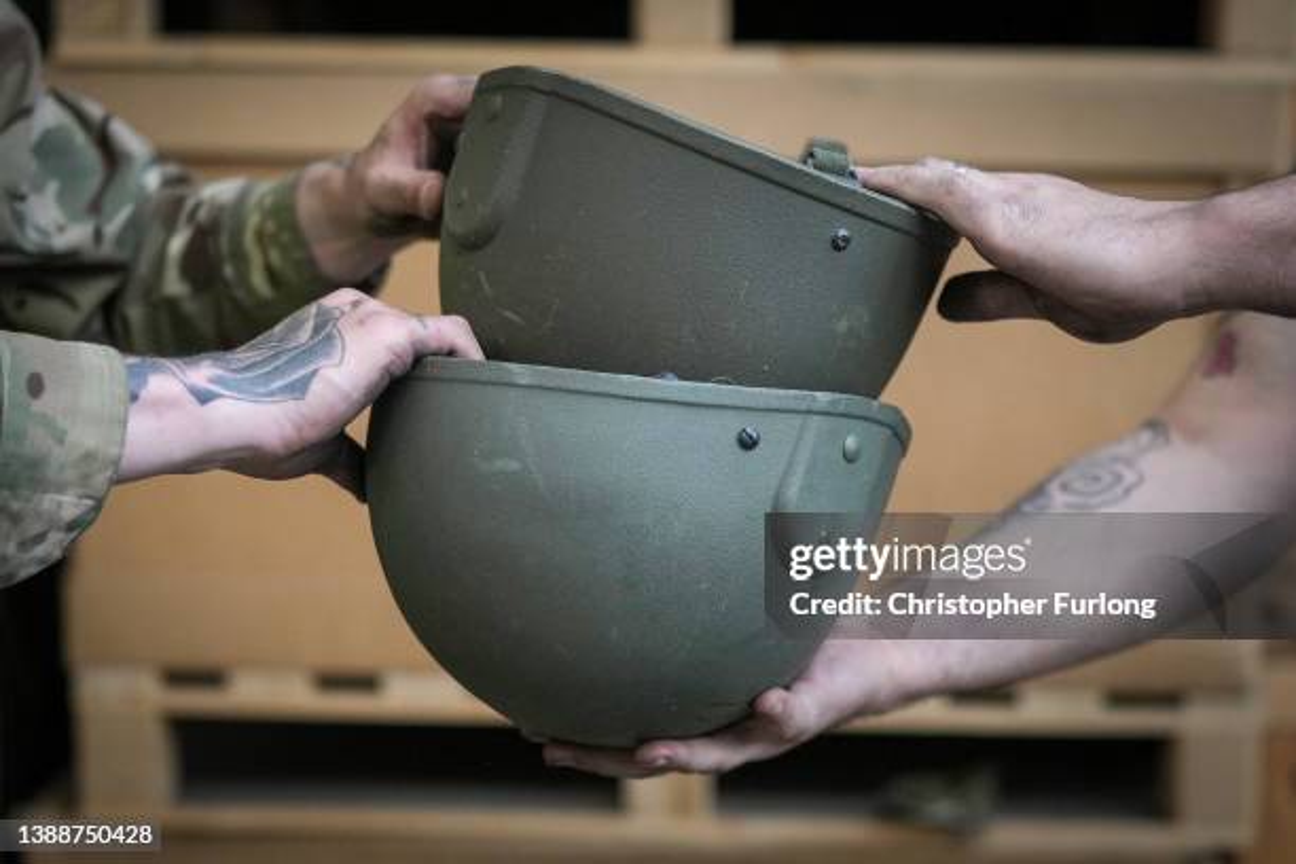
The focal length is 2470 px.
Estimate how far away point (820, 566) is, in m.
1.273
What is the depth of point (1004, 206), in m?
1.296
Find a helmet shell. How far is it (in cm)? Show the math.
Pixel: (608, 536)
Edges: (375, 536), (871, 528)
Size in pixels = sqrt((871 - 375)^2 + (536 - 528)^2) = 496 px
Real size: about 25.0 cm
Distance = focal length * real size / size in pixels = 2470 * 25.0 / 496 = 124.5 cm
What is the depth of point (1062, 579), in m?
1.557
